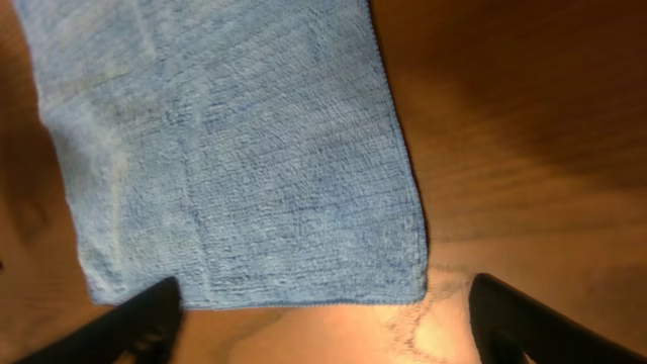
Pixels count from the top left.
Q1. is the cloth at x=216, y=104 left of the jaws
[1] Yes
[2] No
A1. 1

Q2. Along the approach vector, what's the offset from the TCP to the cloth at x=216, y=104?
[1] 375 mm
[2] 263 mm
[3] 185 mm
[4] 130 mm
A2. 4

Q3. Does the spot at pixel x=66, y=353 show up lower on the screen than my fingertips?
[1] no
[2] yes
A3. 2

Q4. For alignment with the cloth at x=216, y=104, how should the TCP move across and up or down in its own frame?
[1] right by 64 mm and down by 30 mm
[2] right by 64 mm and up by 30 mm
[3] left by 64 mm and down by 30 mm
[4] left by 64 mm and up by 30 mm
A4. 4

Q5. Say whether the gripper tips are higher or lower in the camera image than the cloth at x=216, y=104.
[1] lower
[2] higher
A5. 1

